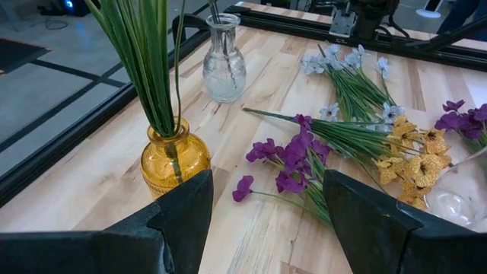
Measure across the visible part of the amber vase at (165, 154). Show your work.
True size ≈ 5.6 cm
Edge pixels: (141, 169), (197, 137)
Apparent size = √((197 − 141)² + (169 − 137)²) = 64 px
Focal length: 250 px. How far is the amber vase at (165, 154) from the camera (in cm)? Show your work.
Distance = focal length × true size / apparent size = 250 × 5.6 / 64 = 21.9 cm
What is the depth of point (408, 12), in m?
3.399
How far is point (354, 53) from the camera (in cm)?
52.9
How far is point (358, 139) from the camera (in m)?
0.340
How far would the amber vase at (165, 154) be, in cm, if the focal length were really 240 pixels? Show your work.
Distance = focal length × true size / apparent size = 240 × 5.6 / 64 = 21.0 cm
